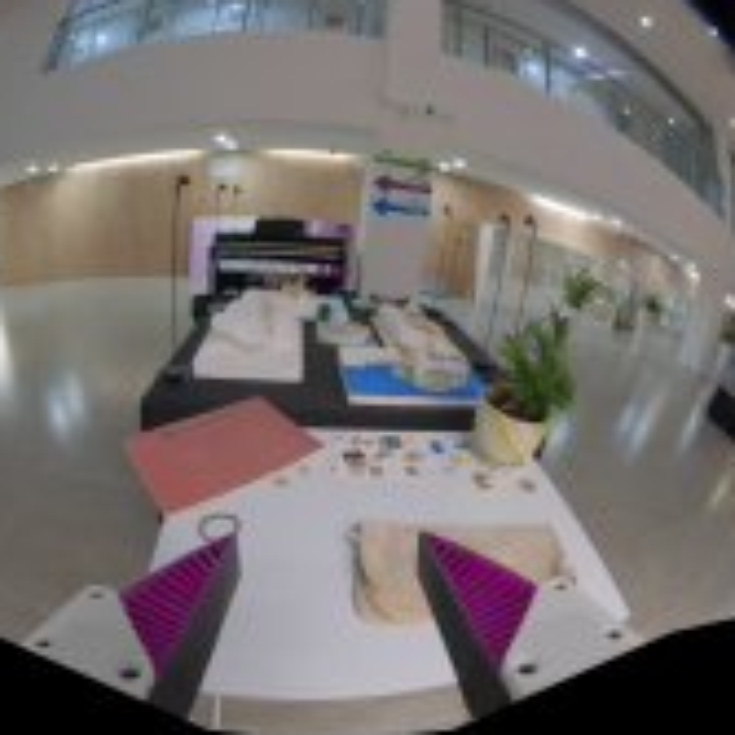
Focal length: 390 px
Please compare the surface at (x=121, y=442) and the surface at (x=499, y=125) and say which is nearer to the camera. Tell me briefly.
Should be the surface at (x=121, y=442).
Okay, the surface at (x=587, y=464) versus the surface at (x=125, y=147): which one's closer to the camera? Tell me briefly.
The surface at (x=587, y=464) is closest.
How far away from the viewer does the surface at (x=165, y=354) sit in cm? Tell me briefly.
Depth: 298 cm.
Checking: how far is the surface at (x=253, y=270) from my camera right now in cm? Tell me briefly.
The camera is 380 cm from the surface at (x=253, y=270).
